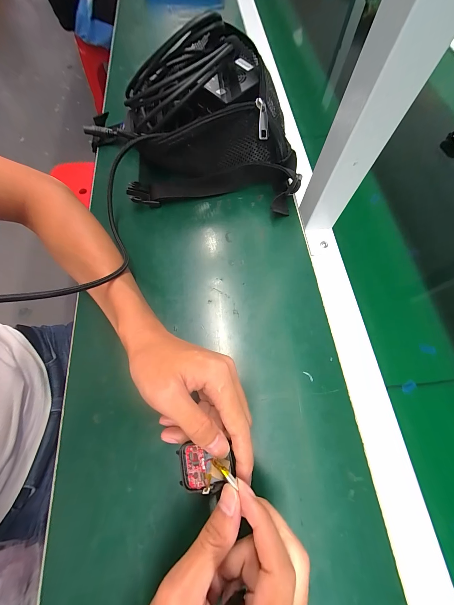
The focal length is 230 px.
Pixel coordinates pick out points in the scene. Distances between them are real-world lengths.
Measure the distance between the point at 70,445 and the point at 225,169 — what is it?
1.213 feet

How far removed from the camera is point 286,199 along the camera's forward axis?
0.328 meters

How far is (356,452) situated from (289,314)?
15.0 cm

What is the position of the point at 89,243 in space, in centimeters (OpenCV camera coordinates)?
(-14.8, -6.3, 25.0)

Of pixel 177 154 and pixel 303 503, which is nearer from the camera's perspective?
pixel 303 503

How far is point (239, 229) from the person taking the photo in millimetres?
327

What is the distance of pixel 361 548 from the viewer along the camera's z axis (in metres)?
0.201

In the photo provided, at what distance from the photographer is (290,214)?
33.2 centimetres

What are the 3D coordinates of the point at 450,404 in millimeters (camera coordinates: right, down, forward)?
(771, 354, 804)

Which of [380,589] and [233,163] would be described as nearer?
[380,589]

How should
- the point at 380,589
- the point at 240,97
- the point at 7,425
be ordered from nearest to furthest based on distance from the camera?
the point at 380,589
the point at 240,97
the point at 7,425

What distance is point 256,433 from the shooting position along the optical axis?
23.4 centimetres

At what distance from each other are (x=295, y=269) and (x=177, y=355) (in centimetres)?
19.2

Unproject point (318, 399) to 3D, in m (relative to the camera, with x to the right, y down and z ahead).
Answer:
(0.096, 0.102, 0.244)

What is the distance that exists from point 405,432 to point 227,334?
3.227 feet

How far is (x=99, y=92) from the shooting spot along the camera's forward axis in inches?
49.78

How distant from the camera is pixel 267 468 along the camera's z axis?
8.78 inches

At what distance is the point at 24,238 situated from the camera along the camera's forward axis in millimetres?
469

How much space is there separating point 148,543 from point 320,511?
0.153 metres

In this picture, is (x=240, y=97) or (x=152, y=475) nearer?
(x=152, y=475)

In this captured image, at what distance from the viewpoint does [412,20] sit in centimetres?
14.3

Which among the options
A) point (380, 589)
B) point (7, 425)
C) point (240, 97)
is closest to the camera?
point (380, 589)

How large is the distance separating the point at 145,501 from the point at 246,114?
43.2 centimetres
